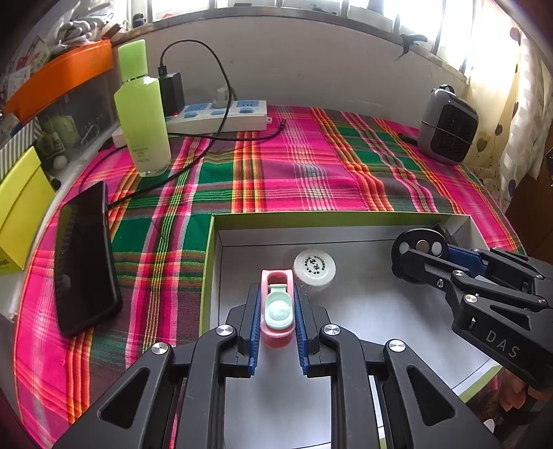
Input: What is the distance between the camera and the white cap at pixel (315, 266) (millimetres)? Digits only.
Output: 128
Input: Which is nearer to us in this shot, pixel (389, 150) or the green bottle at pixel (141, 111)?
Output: green bottle at pixel (141, 111)
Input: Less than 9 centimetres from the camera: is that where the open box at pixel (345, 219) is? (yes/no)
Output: No.
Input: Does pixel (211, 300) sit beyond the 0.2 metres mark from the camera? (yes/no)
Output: No.
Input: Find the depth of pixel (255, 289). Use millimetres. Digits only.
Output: 111
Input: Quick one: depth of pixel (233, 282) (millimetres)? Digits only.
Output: 138
